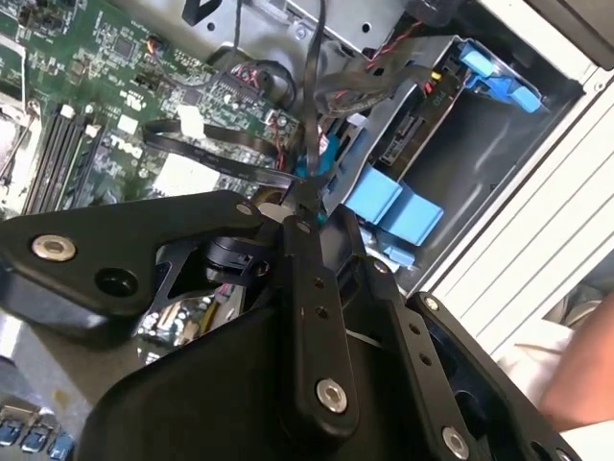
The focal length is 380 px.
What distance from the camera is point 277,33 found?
0.30 meters

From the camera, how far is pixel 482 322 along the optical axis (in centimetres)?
46.6

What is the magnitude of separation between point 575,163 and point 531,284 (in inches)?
5.83

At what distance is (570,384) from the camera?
58.4cm

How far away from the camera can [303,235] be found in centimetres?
11.5

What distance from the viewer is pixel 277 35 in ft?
0.98

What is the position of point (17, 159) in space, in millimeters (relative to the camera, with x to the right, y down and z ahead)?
(-238, -58, 310)

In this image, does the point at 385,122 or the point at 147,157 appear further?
the point at 147,157

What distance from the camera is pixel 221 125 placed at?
313 mm

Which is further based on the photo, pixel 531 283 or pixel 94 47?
pixel 531 283

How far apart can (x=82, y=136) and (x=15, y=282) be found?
270 millimetres

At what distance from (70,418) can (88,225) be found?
0.04m

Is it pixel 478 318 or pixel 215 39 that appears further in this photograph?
pixel 478 318

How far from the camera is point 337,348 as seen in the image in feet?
0.25

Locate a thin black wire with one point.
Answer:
(309, 144)

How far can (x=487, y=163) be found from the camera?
22.7 centimetres

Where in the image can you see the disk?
(395, 207)

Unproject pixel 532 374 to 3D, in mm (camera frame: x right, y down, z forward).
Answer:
(378, 240, 627)

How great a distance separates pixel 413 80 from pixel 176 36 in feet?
0.67
